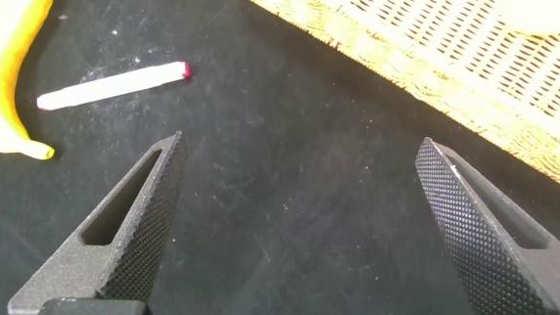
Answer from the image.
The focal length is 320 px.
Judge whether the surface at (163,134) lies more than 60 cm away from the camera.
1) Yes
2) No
2
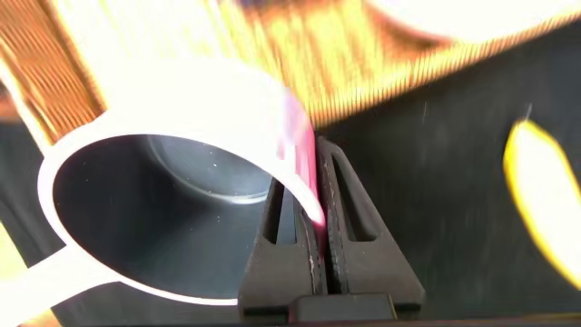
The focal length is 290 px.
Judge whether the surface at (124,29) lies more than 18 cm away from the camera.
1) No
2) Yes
2
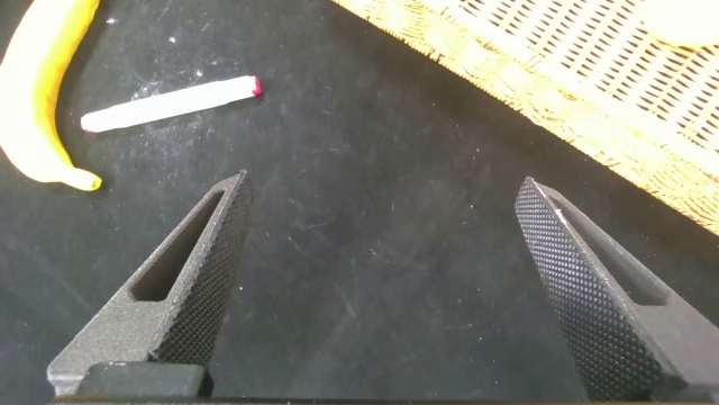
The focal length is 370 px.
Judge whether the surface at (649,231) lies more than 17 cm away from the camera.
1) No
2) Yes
2
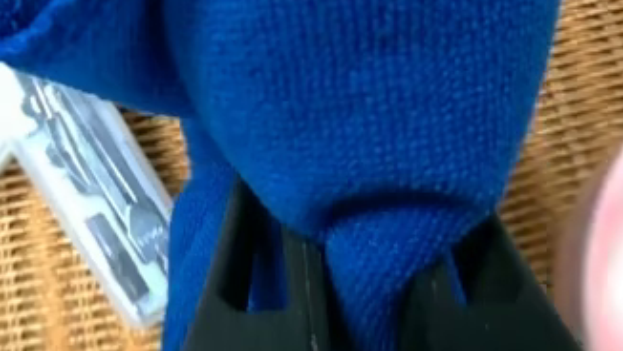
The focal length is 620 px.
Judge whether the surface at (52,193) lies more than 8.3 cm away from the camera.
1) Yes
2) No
1
